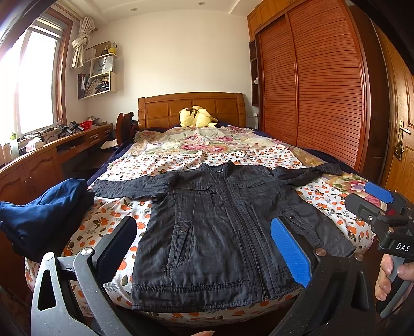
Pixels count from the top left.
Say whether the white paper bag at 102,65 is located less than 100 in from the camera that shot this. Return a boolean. true
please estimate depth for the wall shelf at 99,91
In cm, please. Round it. 157 cm
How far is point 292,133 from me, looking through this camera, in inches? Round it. 49 in
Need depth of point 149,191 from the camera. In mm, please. 567 mm
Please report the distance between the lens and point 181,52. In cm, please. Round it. 168 cm
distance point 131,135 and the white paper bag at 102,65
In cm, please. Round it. 114 cm
